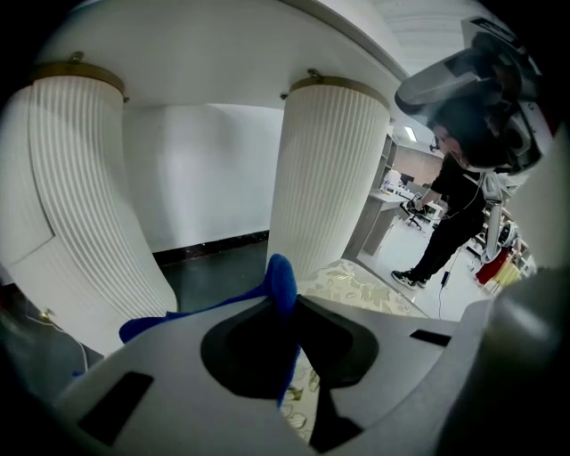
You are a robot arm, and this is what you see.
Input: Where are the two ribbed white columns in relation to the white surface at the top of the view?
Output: The ribbed white columns are under the white surface.
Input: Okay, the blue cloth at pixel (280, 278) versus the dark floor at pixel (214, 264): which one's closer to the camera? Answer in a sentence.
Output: Of the blue cloth at pixel (280, 278) and the dark floor at pixel (214, 264), the one in front from the camera's view is the blue cloth.
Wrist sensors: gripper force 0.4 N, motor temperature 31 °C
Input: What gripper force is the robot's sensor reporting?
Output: The gripper force is reported as 0.4 N.
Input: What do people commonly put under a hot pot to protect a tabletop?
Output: A trivet
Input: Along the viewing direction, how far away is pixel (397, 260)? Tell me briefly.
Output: Looking through the camera, pixel (397, 260) is about 56 inches away.
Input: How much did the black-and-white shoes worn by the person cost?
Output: The photo can't show that.
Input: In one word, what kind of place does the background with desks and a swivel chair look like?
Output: Office
